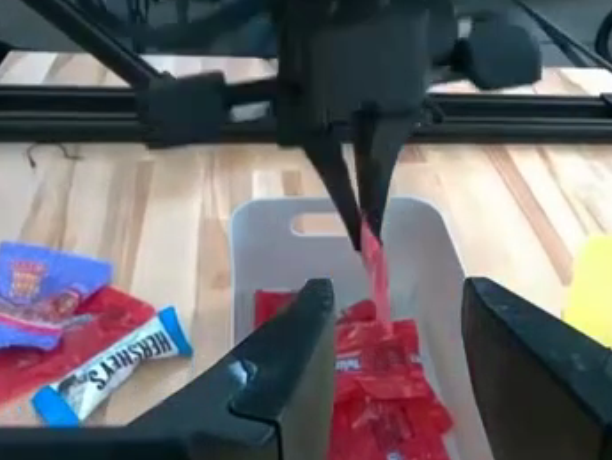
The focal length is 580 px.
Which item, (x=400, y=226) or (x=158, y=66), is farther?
(x=158, y=66)

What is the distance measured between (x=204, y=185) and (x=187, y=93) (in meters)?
0.273

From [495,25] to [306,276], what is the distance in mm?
221

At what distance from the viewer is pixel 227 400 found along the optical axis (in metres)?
0.063

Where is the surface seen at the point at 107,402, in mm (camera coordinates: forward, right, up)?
(356, -116, -101)

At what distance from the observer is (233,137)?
1.848 ft

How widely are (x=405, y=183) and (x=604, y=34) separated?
9.311ft

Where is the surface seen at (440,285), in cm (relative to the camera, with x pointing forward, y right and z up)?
(37.2, 8.9, -3.6)

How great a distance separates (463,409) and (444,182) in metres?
0.259

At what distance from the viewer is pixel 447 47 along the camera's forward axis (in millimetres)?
257

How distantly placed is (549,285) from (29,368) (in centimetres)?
36.8

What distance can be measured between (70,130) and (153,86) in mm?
343

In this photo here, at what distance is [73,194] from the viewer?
50.1 cm

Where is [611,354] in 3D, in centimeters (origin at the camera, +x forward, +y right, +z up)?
(7.3, 4.0, -1.6)

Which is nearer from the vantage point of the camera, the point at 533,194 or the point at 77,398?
the point at 77,398

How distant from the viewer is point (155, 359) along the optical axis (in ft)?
1.238

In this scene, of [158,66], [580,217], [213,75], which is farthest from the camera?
[158,66]

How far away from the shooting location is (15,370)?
365 millimetres

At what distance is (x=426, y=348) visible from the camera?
38.9 centimetres

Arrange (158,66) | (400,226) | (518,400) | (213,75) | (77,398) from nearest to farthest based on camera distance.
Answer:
(518,400) < (213,75) < (77,398) < (400,226) < (158,66)

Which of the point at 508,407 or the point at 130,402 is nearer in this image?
the point at 508,407

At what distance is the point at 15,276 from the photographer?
16.05 inches

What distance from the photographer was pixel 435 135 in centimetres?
58.5
